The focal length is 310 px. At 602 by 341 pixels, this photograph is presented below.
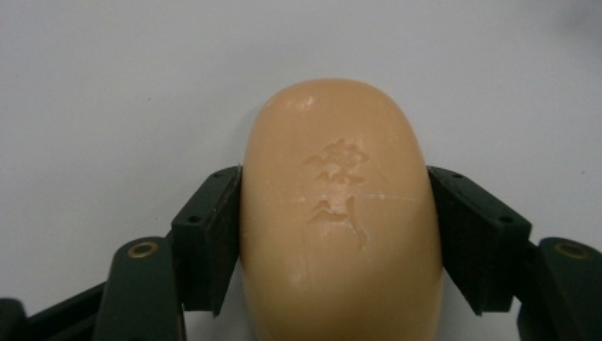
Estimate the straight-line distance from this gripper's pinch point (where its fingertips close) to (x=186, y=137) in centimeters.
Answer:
5.9

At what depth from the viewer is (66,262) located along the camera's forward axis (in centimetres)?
10.2

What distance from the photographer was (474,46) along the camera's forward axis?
0.138m

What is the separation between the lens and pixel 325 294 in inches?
2.58

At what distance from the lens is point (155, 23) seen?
145 mm

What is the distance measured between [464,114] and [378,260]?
8.5cm

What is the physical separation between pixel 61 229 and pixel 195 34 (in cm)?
9.7

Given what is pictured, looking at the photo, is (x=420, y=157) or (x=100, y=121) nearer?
(x=420, y=157)

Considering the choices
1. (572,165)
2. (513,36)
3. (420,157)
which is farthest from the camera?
(513,36)

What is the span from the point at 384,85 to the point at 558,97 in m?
0.072

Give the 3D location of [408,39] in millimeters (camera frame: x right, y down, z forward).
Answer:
(49, -60, 140)

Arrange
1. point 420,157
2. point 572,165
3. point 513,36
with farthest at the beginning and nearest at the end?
1. point 513,36
2. point 572,165
3. point 420,157

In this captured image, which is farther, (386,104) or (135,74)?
(135,74)

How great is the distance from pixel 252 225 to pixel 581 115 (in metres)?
0.138

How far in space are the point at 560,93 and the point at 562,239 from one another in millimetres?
96

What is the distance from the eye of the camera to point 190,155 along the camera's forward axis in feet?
0.385

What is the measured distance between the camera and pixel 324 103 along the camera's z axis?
88mm

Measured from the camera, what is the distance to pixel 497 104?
12.5 centimetres

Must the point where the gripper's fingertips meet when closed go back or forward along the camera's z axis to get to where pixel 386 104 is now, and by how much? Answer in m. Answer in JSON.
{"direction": "back", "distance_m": 0.022}

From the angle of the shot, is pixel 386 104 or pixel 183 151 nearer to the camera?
pixel 386 104

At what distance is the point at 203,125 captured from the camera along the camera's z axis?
0.122 meters

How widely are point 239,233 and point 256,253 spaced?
0.012 metres

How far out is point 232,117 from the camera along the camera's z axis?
0.406 feet

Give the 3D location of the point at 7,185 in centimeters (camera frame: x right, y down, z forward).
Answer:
(-10.8, 0.5, 11.3)

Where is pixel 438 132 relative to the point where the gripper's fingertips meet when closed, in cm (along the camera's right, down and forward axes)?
(4.4, -2.2, 0.7)

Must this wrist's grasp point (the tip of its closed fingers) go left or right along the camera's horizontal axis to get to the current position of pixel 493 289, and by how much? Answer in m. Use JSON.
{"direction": "right", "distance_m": 0.033}

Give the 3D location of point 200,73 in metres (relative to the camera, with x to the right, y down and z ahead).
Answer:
(-0.043, -0.042, 0.133)
